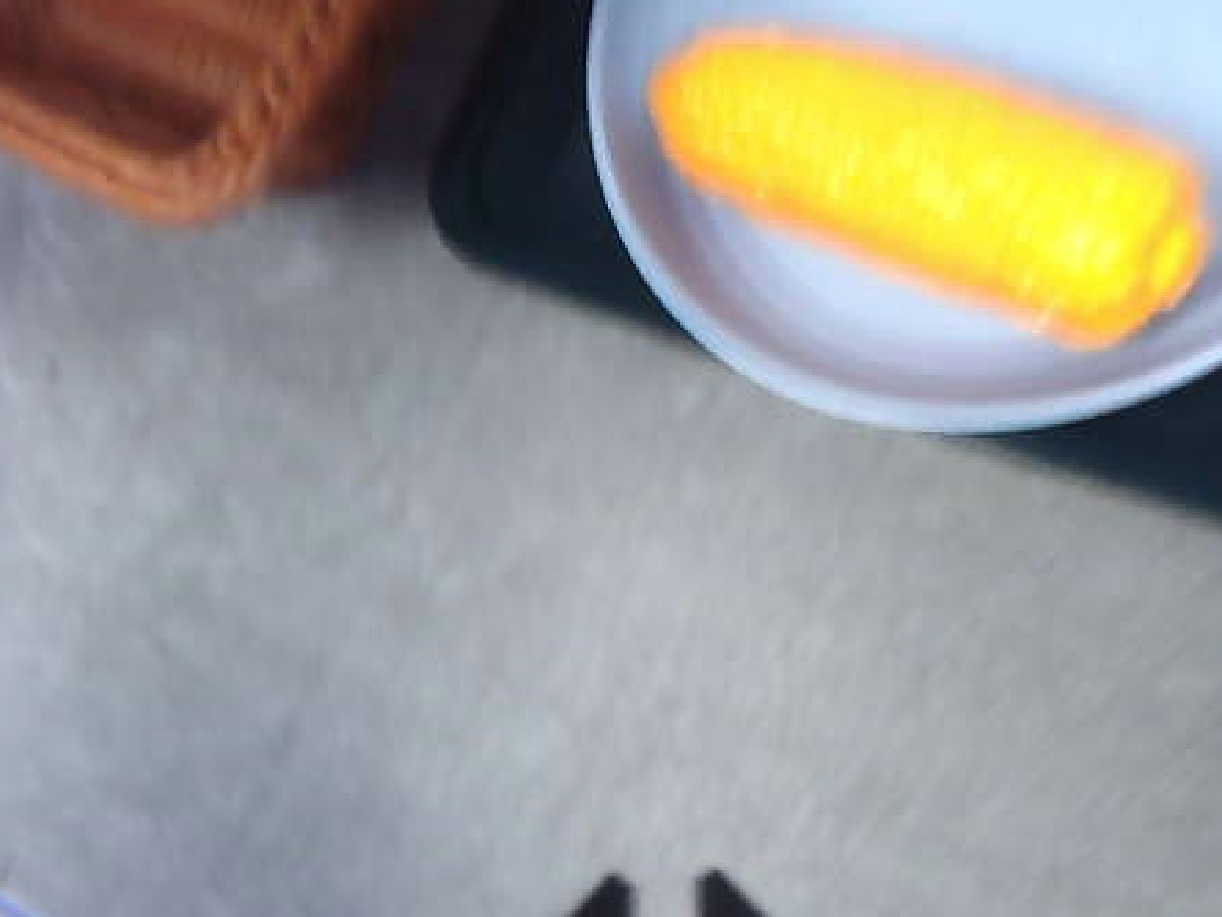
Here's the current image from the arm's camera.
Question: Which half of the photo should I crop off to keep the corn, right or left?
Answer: Left.

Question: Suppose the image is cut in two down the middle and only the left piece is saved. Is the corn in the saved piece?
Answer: No.

